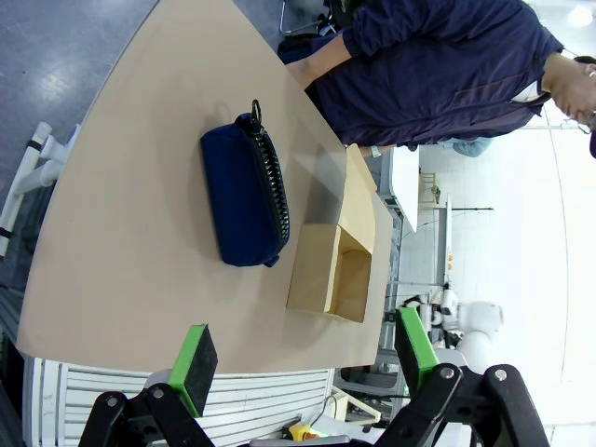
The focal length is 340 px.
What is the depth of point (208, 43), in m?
0.460
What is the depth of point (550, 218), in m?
3.579
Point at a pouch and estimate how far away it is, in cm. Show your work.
Pixel: (244, 196)
Endpoints: (233, 123), (260, 264)
Size in the image = sqrt((260 - 233)^2 + (264 - 123)^2) = 144 px
Actual size: about 20.5 cm
Distance = focal length * actual size / size in the image = 340 * 20.5 / 144 = 48.4 cm
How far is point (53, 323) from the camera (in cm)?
27.7
